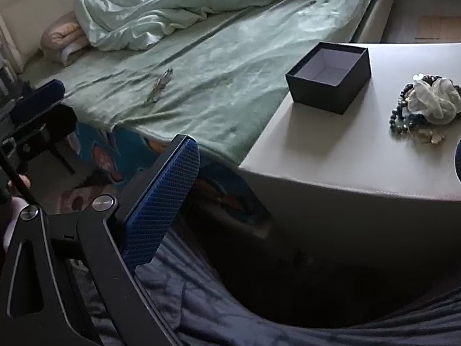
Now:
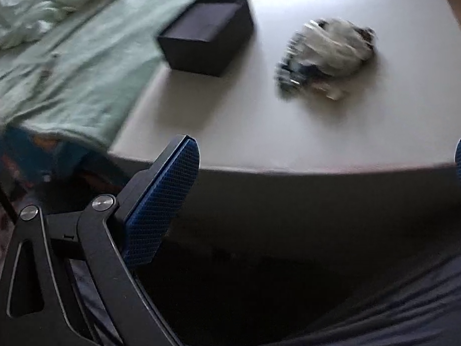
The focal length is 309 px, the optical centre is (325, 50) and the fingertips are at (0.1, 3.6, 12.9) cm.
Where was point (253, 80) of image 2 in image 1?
[369, 120]
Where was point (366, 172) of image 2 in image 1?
[455, 200]
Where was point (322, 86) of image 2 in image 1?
[427, 132]
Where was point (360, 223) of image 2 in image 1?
[439, 242]
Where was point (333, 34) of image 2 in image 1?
[437, 91]
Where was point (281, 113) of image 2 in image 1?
[393, 150]
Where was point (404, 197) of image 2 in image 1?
out of view
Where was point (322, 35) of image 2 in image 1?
[429, 91]
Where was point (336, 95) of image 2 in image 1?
[436, 140]
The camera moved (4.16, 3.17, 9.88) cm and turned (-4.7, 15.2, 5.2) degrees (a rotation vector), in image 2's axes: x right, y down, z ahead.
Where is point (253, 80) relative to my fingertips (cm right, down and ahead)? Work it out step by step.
In image 1: (369, 120)
Lens distortion: too large to triangulate
Estimated depth: about 38.0 cm
Right of the camera: about -9.0 cm
Down from the camera: about 3.8 cm
Offset = (right, down, depth) - fingertips = (-9.0, 3.8, 38.0) - (0.1, 3.6, 12.9) = (-9.1, 0.2, 25.1) cm
If I closed now, would that point be between the fingertips? no
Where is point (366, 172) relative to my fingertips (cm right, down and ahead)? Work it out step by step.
In image 1: (455, 200)
Lens distortion: too large to triangulate
Estimated depth: about 25.5 cm
Right of the camera: about 3.6 cm
Down from the camera: about 10.7 cm
Offset = (right, down, depth) - fingertips = (3.6, 10.7, 25.5) - (0.1, 3.6, 12.9) = (3.5, 7.1, 12.6) cm
If I closed now, would that point be between the fingertips? no
